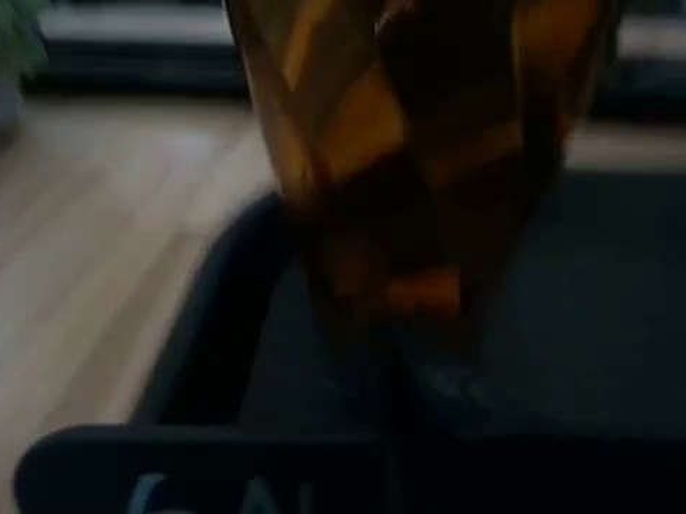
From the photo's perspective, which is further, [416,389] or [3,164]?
[3,164]

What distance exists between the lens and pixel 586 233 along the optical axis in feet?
0.601

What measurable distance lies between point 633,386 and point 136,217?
0.206 m

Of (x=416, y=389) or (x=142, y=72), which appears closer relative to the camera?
(x=416, y=389)

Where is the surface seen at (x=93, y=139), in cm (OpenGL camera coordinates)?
(-14.7, 7.0, -27.4)

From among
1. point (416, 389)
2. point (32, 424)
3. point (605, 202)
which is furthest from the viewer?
point (605, 202)

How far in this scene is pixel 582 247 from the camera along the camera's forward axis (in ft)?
0.585

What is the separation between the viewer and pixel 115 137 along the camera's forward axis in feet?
0.902

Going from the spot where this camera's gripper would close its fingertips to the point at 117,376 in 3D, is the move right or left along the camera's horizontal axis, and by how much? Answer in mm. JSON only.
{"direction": "left", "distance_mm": 85}

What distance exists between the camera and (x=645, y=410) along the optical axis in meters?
0.129

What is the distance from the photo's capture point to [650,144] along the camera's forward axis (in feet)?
0.792

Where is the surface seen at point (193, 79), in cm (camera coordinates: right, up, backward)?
(-9.9, 11.8, -30.9)

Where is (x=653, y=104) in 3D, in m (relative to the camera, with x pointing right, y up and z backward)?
(0.172, 0.085, -0.252)

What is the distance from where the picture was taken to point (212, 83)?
306mm

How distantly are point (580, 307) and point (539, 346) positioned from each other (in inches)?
0.95

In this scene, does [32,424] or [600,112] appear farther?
[600,112]

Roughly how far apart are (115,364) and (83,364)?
0.011 meters

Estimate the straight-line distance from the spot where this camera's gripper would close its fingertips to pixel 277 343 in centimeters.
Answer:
5.8

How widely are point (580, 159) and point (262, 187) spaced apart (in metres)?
0.159

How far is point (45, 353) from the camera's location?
15.8cm

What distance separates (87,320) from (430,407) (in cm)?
14.6

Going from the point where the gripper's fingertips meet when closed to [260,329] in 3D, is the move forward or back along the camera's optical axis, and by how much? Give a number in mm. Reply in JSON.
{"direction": "forward", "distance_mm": 51}

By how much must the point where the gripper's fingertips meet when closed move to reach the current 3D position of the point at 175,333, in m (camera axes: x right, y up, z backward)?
(-0.061, -0.003, -0.028)

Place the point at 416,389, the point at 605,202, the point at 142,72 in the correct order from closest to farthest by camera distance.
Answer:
the point at 416,389, the point at 605,202, the point at 142,72

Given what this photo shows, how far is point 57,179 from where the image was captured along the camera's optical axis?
24.1cm

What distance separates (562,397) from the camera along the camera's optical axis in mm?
134
